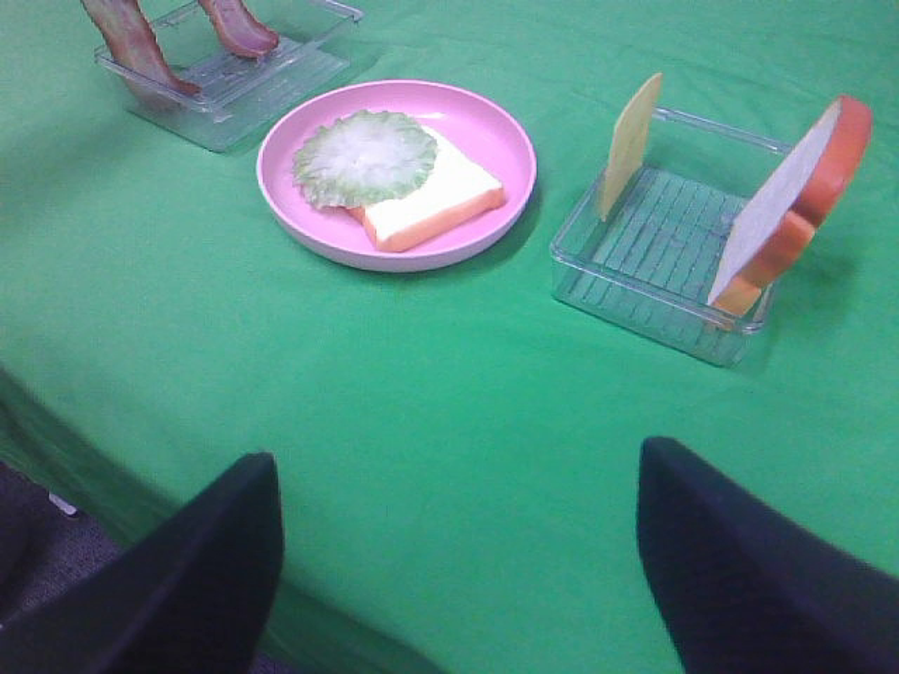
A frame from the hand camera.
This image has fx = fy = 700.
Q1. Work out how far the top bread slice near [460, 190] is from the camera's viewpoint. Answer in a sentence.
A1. The top bread slice near [460, 190] is at a depth of 511 mm.

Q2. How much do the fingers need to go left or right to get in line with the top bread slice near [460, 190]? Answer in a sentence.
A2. The lateral offset of the top bread slice near [460, 190] from the gripper fingertips is 16 mm to the right.

